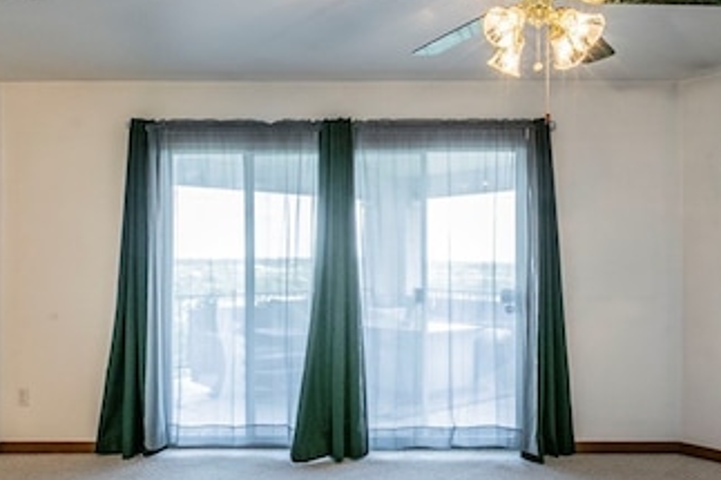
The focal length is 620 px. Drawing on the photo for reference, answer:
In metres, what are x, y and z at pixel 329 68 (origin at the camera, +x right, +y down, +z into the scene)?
(-0.16, -1.06, 3.99)

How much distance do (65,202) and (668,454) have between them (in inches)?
174

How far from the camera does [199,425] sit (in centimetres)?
430

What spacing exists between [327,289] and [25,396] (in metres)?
2.21

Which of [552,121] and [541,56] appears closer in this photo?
[541,56]

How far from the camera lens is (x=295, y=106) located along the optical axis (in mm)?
4358

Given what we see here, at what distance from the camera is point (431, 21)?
3.13 metres

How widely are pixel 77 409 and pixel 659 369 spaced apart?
3.97 meters

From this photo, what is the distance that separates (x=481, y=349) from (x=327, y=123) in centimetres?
180

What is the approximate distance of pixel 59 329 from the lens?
4513 mm

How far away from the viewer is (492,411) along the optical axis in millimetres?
4041

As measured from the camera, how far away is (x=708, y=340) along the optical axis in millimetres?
3868

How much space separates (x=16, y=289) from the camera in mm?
4569

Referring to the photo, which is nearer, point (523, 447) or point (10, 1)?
point (10, 1)

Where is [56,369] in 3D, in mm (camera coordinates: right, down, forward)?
(-2021, 891, 4485)

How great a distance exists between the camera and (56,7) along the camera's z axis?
10.4 feet

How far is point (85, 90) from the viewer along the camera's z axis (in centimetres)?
454

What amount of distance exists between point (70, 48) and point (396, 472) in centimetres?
308

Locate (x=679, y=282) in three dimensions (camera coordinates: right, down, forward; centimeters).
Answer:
(220, 29, 403)

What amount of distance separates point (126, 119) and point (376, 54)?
6.15 feet
